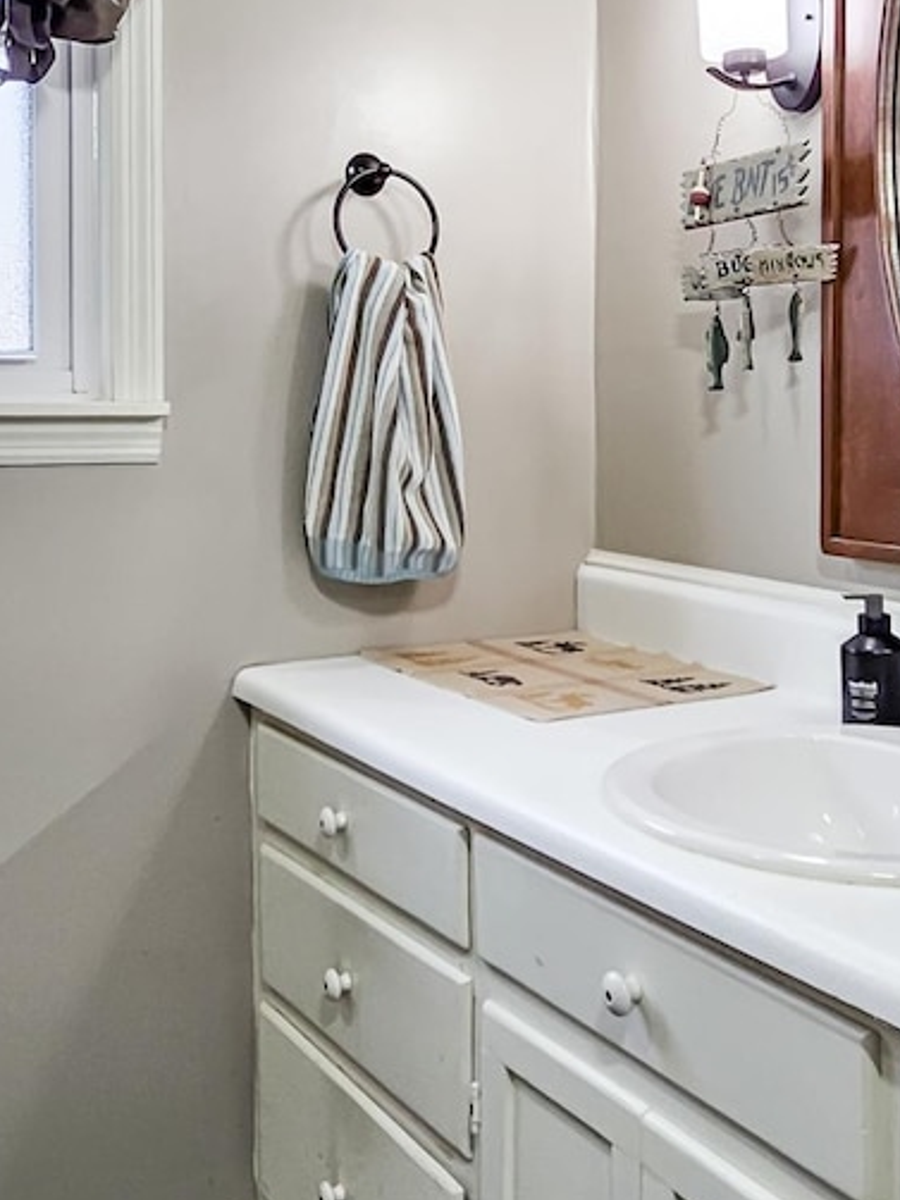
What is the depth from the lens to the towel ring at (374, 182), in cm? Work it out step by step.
Opposite edges: (331, 214), (439, 214)
Actual size across the view ≈ 14.8 cm
Apparent size = 439 - 331 = 108 px
Focal length ≈ 1540 px
Depth = focal length × actual size / apparent size = 1540 × 14.8 / 108 = 211.0 cm
